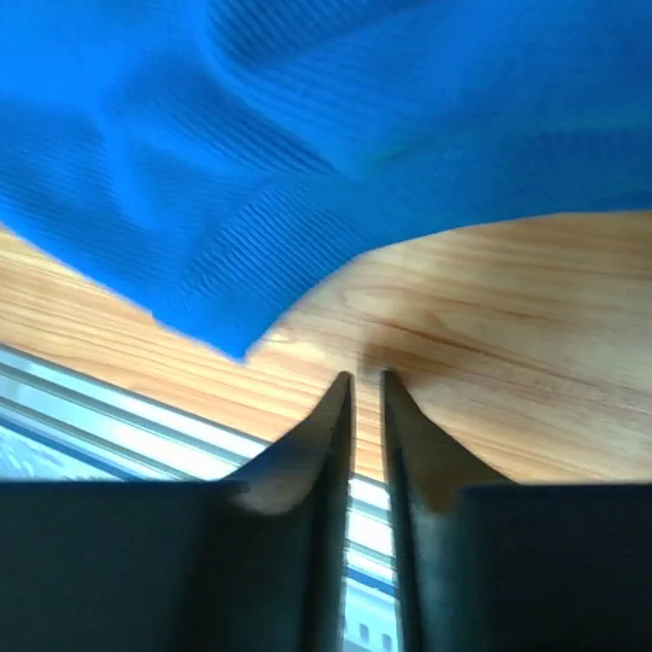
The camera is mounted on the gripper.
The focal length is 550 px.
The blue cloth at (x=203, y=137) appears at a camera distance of 4.5 inches.
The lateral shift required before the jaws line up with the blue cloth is 1.4 inches left.
